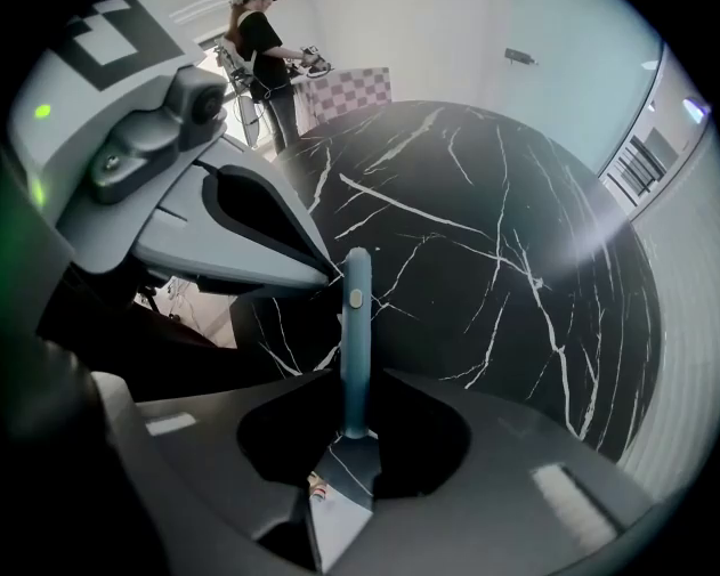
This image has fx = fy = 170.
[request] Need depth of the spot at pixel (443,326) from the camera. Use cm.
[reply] 11.9cm
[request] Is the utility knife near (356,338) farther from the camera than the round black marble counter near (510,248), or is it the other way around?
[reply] the round black marble counter
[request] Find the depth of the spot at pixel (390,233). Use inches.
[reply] 6.1in
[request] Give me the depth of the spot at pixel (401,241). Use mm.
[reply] 150mm
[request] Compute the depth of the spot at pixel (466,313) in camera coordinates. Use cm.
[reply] 11.9cm
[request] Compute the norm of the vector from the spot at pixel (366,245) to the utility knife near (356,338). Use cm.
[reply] 8.8cm
